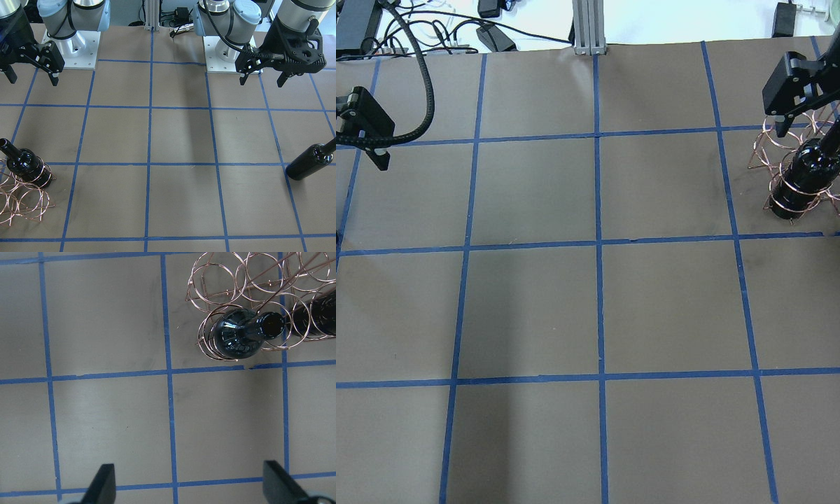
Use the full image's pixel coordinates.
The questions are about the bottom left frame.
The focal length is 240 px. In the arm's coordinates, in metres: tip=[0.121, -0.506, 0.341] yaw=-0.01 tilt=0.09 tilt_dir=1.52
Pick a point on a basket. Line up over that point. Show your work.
Basket: pixel (226, 283)
Spot straight below the gripper: (175, 405)
Offset right in the picture ≈ 0.108 m
Offset up in the picture ≈ 0.245 m
Picture right, in the arm's axes = (cos(yaw), sin(yaw)) = (cos(-0.01), sin(-0.01)) = (1.000, -0.010)
Picture up, in the arm's axes = (-sin(yaw), cos(yaw)) = (0.010, 1.000)
Move = offset right × picture right + offset up × picture up = 0.108 × (1.000, -0.010) + 0.245 × (0.010, 1.000) = (0.110, 0.244) m
New position = tip + move = (0.121, -0.506) + (0.110, 0.244) = (0.231, -0.262) m
Distance to move = √(0.110² + 0.244²) = 0.268 m
Lined up before the move (within 0.02 m)? 0.268 ≥ 0.02, so no
